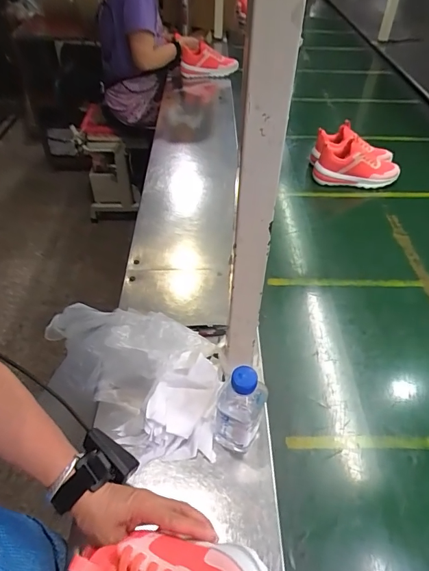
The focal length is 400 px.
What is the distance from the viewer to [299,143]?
48.56 inches

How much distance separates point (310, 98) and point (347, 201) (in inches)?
26.19

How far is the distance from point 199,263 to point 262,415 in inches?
14.91

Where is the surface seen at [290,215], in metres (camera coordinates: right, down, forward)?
(0.200, -0.184, 1.051)

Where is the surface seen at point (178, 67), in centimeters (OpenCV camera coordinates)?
(-13.8, -84.0, 154.6)

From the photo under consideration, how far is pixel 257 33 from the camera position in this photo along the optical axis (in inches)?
14.35

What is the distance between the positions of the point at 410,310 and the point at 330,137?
57.6cm

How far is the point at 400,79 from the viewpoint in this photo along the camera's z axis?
1588 millimetres

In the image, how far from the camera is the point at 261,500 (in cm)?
53.5

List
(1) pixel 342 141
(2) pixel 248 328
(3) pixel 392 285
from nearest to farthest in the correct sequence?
(2) pixel 248 328 → (3) pixel 392 285 → (1) pixel 342 141

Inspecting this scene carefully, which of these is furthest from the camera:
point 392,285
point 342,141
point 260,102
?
point 342,141

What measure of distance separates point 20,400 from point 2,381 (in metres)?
0.026

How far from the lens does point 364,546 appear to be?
52.8 cm

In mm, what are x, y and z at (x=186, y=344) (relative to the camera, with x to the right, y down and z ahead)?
(-43, 93, 628)

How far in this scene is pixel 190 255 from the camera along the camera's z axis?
2.916 feet

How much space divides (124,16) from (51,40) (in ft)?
3.159

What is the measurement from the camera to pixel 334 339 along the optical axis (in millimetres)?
759

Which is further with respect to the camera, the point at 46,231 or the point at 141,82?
the point at 46,231

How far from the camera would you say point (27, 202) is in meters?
2.137

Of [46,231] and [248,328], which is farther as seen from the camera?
[46,231]

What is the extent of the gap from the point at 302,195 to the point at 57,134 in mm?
1613

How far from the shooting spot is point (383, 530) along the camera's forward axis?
538 millimetres

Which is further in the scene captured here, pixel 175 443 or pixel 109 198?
pixel 109 198
